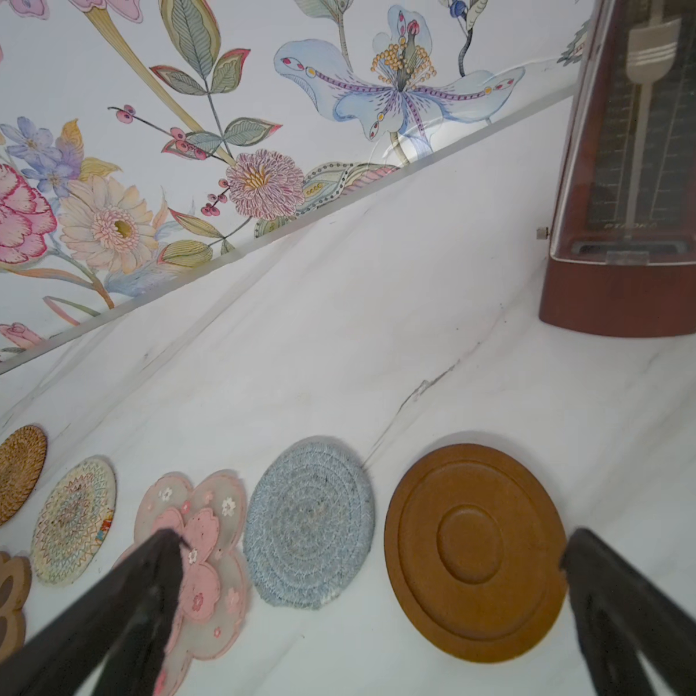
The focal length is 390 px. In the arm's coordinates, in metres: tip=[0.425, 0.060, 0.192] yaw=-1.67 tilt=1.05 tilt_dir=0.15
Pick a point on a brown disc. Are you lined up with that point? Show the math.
Brown disc: at (473, 551)
Spot straight below the gripper: (477, 564)
Gap right in the image ≈ -0.002 m
Gap up in the image ≈ 0.007 m
Image right, in the arm's axes = (cos(yaw), sin(yaw)) = (cos(-1.67), sin(-1.67)) = (-0.099, -0.995)
Image up, in the arm's axes = (-sin(yaw), cos(yaw)) = (0.995, -0.099)
Move = gap right × image right + gap up × image up = -0.002 × (-0.099, -0.995) + 0.007 × (0.995, -0.099) = (0.007, 0.001) m
Goal = tip + move = (0.425, 0.060) + (0.007, 0.001) = (0.432, 0.061) m
Distance to move = √(0.007² + 0.001²) = 0.007 m
Lined up (within 0.02 m)? 0.007 < 0.02, so yes
